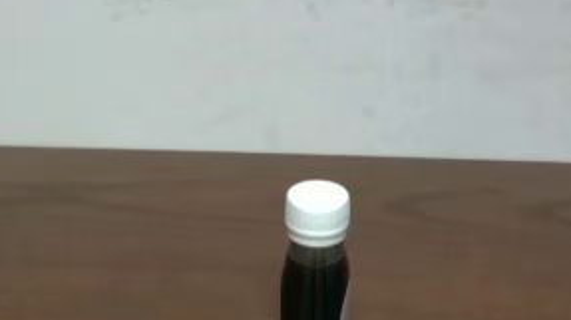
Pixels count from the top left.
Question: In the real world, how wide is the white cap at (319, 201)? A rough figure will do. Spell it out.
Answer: Three centimetres.

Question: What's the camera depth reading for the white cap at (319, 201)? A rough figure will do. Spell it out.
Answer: Twenty-nine centimetres.

